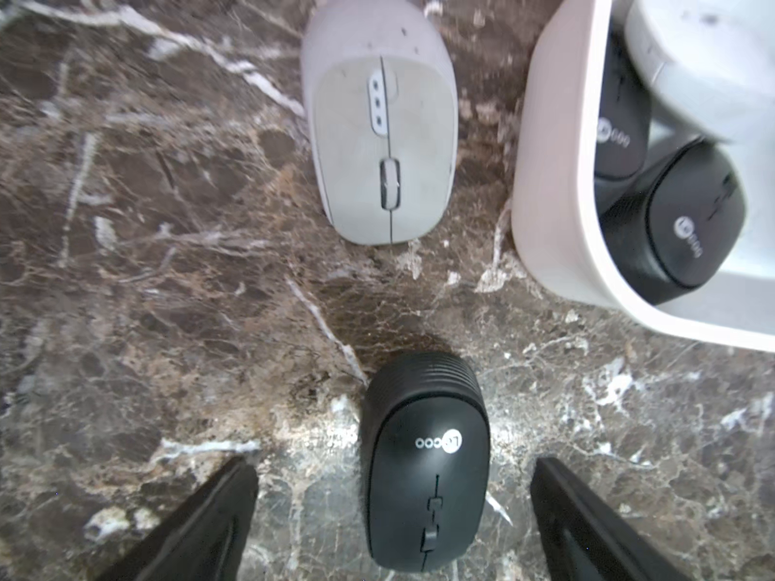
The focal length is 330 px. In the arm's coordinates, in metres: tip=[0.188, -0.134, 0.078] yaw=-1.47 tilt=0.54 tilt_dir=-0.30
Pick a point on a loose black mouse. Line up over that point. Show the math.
Loose black mouse: at (424, 468)
Spot straight below the gripper: (370, 418)
Error right in the picture ≈ 0.021 m
Error up in the picture ≈ -0.018 m
Picture right, in the arm's axes = (cos(yaw), sin(yaw)) = (cos(-1.47), sin(-1.47)) = (0.101, -0.995)
Picture up, in the arm's axes = (-sin(yaw), cos(yaw)) = (0.995, 0.101)
Move = error right × picture right + error up × picture up = 0.021 × (0.101, -0.995) + (-0.018) × (0.995, 0.101) = (-0.016, -0.023) m
Goal = tip + move = (0.188, -0.134) + (-0.016, -0.023) = (0.172, -0.157) m
Length of the move = √((-0.016)² + (-0.023)²) = 0.028 m
Lined up before moving (within 0.02 m)? 0.028 ≥ 0.02, so no
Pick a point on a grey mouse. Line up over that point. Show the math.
Grey mouse: at (382, 130)
Spot straight below the gripper: (370, 418)
Error right in the picture ≈ 0.003 m
Error up in the picture ≈ 0.108 m
Picture right, in the arm's axes = (cos(yaw), sin(yaw)) = (cos(-1.47), sin(-1.47)) = (0.101, -0.995)
Picture up, in the arm's axes = (-sin(yaw), cos(yaw)) = (0.995, 0.101)
Move = error right × picture right + error up × picture up = 0.003 × (0.101, -0.995) + 0.108 × (0.995, 0.101) = (0.108, 0.008) m
Goal = tip + move = (0.188, -0.134) + (0.108, 0.008) = (0.296, -0.126) m
Length of the move = √(0.108² + 0.008²) = 0.108 m
Lined up before moving (within 0.02 m)? 0.108 ≥ 0.02, so no
